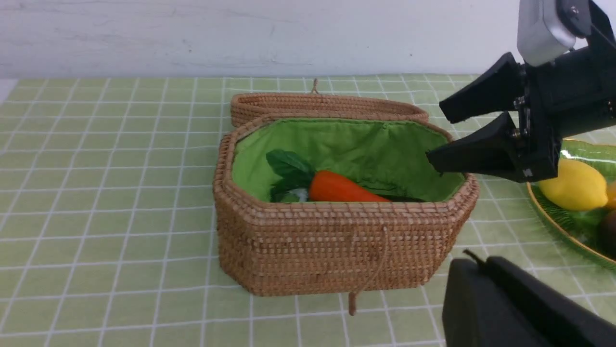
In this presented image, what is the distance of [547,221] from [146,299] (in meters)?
0.492

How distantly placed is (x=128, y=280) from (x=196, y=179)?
169 millimetres

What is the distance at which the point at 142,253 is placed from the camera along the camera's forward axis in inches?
19.20

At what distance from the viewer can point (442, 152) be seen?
355 mm

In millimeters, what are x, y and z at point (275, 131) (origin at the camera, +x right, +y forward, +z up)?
(-41, 494, 53)

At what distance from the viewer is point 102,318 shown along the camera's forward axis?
1.396 ft

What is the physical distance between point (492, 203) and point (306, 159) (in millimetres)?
277

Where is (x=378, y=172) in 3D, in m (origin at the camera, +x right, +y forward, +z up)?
(0.084, 0.546, 0.008)

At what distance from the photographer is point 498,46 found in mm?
830

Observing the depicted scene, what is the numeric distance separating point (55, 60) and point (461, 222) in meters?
0.678

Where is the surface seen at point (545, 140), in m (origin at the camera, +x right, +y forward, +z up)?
(0.167, 0.312, 0.028)

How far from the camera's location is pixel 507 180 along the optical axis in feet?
2.132

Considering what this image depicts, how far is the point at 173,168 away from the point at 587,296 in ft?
1.782

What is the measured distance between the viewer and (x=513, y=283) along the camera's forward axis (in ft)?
0.328

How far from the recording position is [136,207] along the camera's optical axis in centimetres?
53.6

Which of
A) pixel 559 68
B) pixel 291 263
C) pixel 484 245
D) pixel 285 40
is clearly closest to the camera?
pixel 559 68

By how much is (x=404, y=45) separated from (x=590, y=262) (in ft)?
1.542

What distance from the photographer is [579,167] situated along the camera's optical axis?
1.847 feet

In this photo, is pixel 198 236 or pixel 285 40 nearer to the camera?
pixel 198 236

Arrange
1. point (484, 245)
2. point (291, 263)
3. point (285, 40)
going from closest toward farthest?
1. point (291, 263)
2. point (484, 245)
3. point (285, 40)

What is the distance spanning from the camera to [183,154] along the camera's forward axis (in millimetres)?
621

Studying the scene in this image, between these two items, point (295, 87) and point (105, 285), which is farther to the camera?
point (295, 87)
